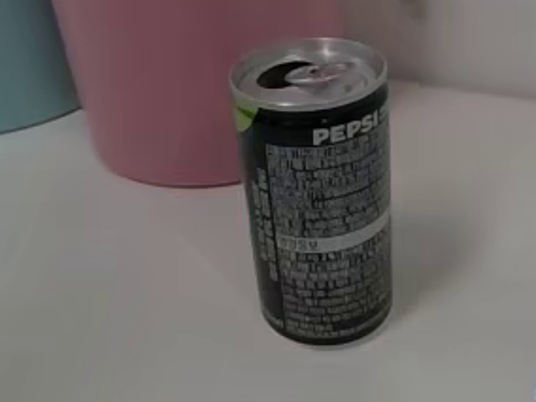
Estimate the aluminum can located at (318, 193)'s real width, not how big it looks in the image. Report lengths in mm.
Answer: Around 50 mm
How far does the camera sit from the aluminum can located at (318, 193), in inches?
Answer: Around 9.5 in
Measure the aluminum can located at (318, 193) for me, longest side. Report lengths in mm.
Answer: Around 113 mm
